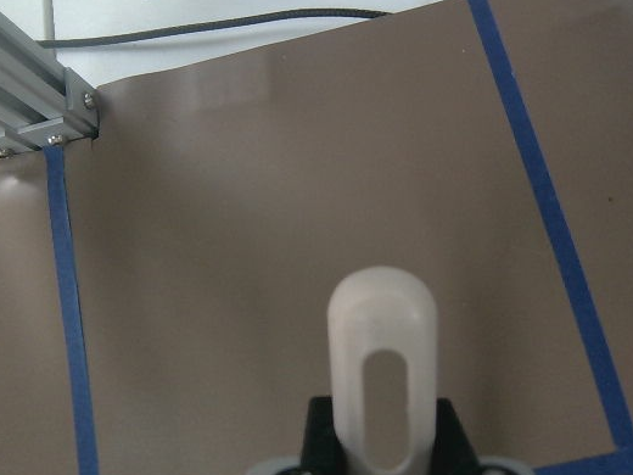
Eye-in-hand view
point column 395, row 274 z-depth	13.6 centimetres
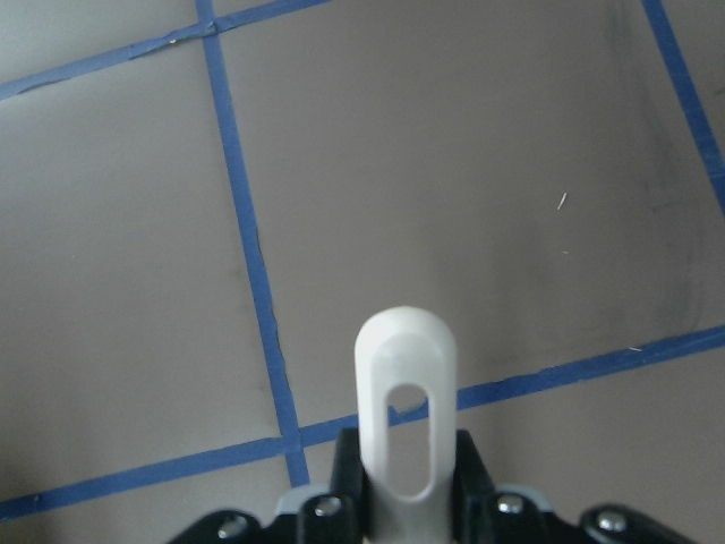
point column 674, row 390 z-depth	25.4 centimetres
